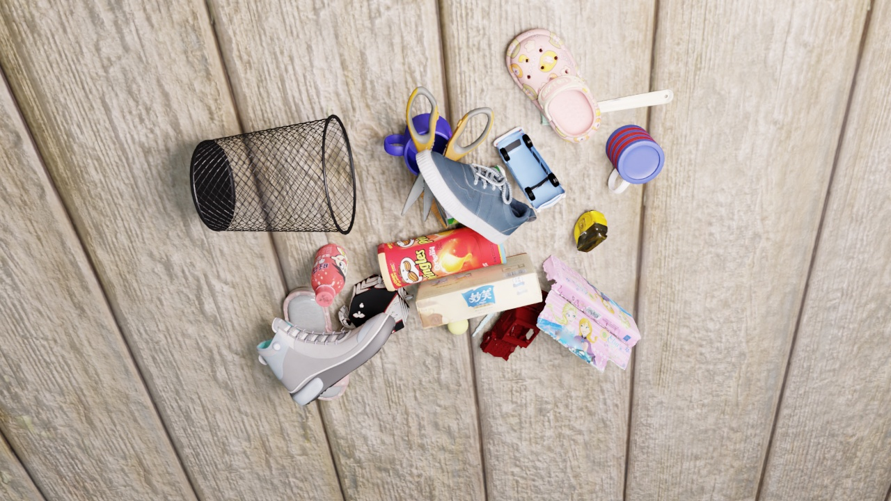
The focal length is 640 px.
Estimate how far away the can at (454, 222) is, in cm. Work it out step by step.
Edge pixels: (437, 213), (503, 170)
Real span parallel to the image plane ≈ 13.1 cm
Apparent span = √((503 − 437)² + (213 − 170)²) = 79 px
Depth = focal length × real span ÷ apparent span = 640 × 13.1 ÷ 79 = 106.1 cm
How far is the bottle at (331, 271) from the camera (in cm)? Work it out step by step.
Edge pixels: (332, 243), (323, 307)
Real span parallel to the image plane ≈ 11.2 cm
Apparent span = √((332 − 323)² + (307 − 243)²) = 65 px
Depth = focal length × real span ÷ apparent span = 640 × 11.2 ÷ 65 = 110.3 cm
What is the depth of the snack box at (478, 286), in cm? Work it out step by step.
Edge pixels: (416, 308), (538, 277)
Real span parallel to the image plane ≈ 22.1 cm
Apparent span = √((538 − 416)² + (308 − 277)²) = 126 px
Depth = focal length × real span ÷ apparent span = 640 × 22.1 ÷ 126 = 112.3 cm
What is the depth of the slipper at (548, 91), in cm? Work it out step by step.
Edge pixels: (516, 36), (590, 136)
Real span parallel to the image plane ≈ 19.1 cm
Apparent span = √((590 − 516)² + (136 − 36)²) = 124 px
Depth = focal length × real span ÷ apparent span = 640 × 19.1 ÷ 124 = 98.6 cm
